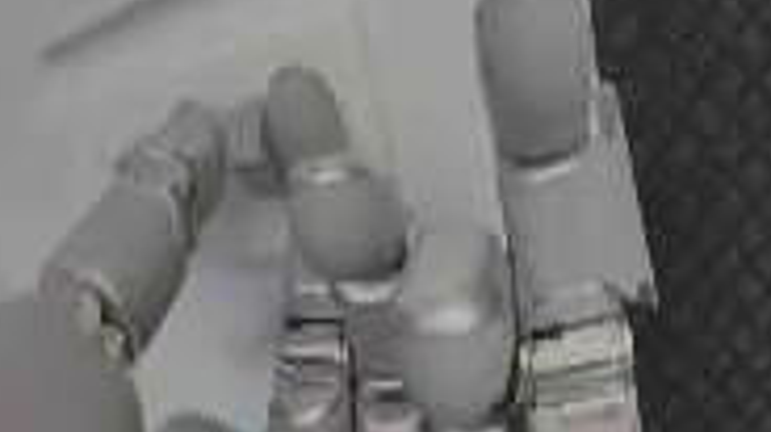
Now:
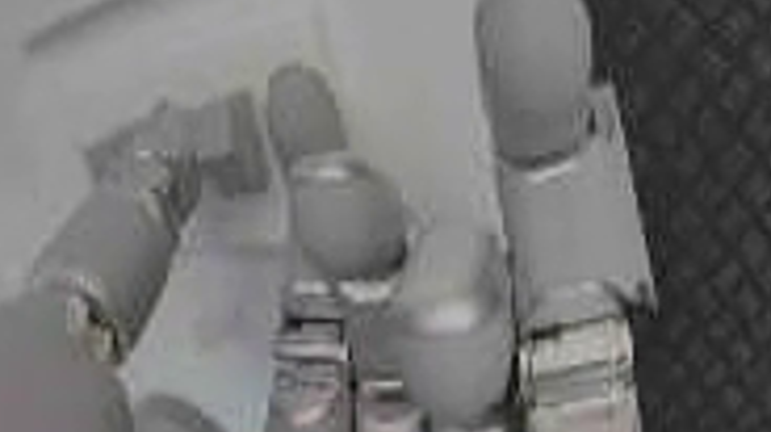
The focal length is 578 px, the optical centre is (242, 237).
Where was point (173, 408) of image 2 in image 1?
[201, 428]
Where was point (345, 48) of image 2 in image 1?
[386, 45]
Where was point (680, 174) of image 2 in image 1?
[724, 160]
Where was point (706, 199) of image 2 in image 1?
[749, 184]
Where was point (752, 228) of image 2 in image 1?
out of view
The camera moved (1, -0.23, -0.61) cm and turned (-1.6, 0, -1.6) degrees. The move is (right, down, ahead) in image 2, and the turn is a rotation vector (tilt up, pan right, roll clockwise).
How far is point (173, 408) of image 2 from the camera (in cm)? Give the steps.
Same point in image 1: (201, 428)
Lens distortion: too large to triangulate
Depth by eye ≈ 22.1 cm
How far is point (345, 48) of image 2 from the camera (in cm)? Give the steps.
Same point in image 1: (386, 45)
Lens distortion: too large to triangulate
Depth by eye ≈ 13.6 cm
